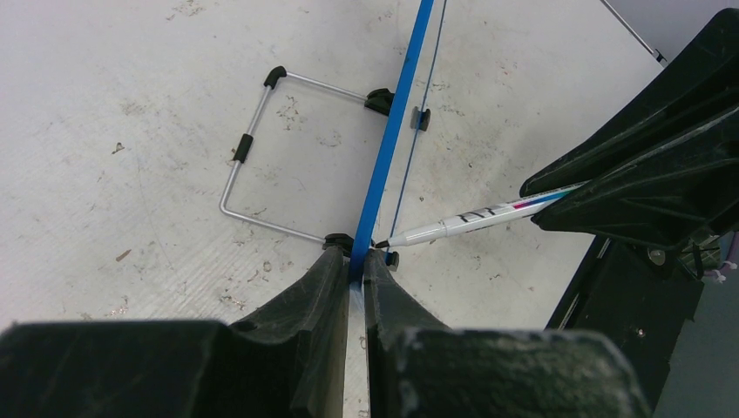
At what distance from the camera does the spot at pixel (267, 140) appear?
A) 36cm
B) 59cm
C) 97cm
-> A)
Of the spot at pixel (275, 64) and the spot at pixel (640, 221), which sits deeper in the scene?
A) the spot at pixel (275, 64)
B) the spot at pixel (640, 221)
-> A)
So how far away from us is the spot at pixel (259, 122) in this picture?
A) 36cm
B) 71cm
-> A)
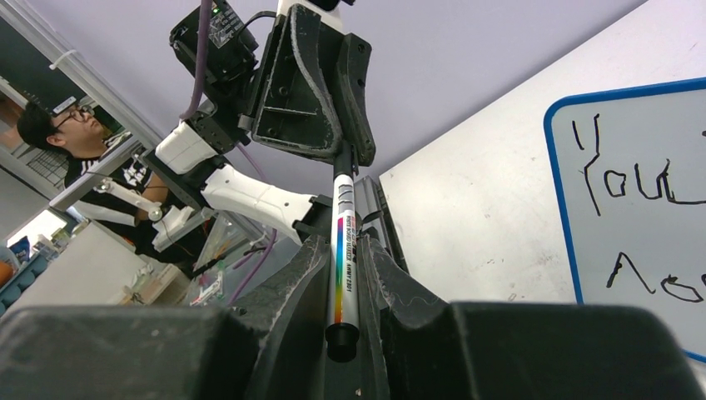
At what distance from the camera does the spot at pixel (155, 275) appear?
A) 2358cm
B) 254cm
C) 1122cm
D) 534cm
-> B)
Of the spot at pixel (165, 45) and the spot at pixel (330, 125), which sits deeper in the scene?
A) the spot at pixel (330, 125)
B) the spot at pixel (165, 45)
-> B)
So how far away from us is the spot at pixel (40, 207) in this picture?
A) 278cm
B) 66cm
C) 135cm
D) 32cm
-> A)
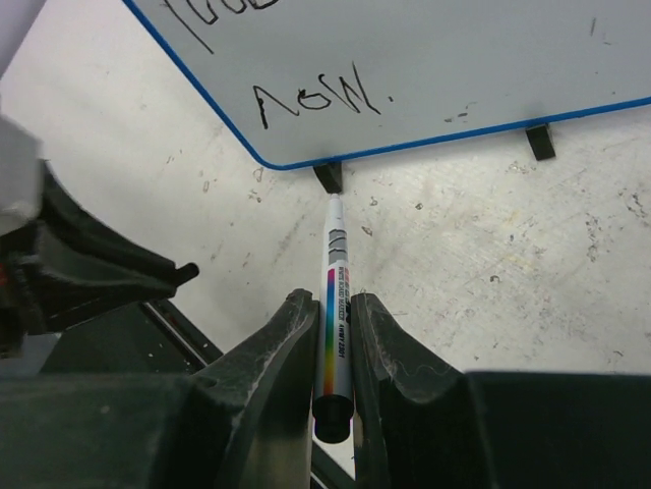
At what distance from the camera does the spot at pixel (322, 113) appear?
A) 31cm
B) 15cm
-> A)
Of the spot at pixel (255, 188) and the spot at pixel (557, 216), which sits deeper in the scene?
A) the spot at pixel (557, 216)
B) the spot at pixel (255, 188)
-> B)
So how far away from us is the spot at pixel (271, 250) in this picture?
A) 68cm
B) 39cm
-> B)
